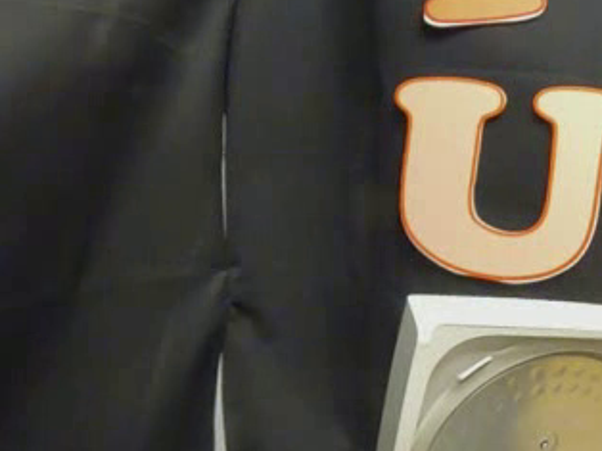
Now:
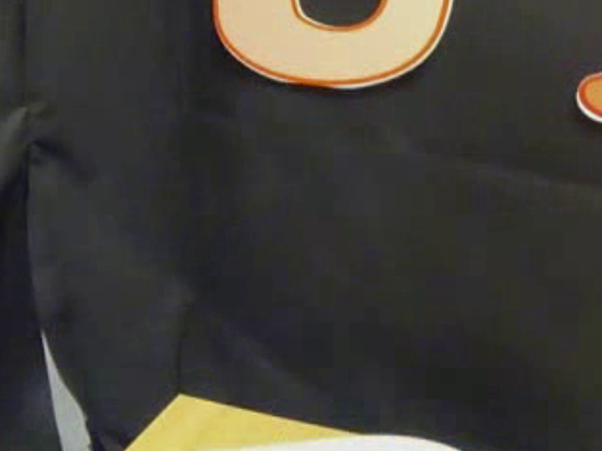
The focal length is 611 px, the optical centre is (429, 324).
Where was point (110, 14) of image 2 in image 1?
[306, 196]
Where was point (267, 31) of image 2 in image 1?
[448, 231]
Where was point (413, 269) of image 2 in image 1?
hidden
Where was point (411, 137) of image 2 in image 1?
hidden
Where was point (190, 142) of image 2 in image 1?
[379, 313]
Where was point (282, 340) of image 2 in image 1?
out of view
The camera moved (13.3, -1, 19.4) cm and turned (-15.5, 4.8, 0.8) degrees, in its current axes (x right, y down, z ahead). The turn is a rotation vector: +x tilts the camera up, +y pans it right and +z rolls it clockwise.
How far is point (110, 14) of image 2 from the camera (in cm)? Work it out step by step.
Match in image 1: (306, 196)
Lens distortion: too large to triangulate
Estimated depth ≈ 58.7 cm
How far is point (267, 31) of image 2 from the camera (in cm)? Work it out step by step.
Match in image 1: (448, 231)
Lens distortion: too large to triangulate
Estimated depth ≈ 56.9 cm
